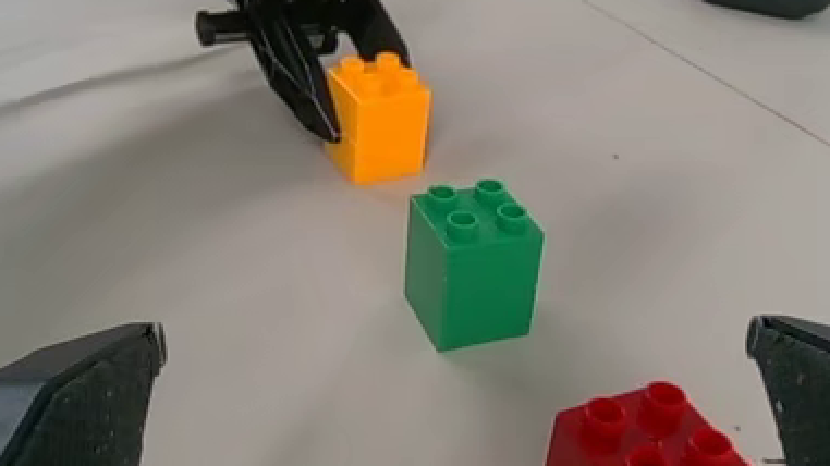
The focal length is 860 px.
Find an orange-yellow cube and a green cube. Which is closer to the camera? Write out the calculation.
Orange-yellow cube: at (382, 96), depth ~ 32.6 cm
Green cube: at (473, 247), depth ~ 24.3 cm
Comparison: 24.3 < 32.6
Answer: green cube
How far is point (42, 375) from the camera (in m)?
0.078
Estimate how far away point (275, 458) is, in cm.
22.0
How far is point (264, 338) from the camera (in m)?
0.260
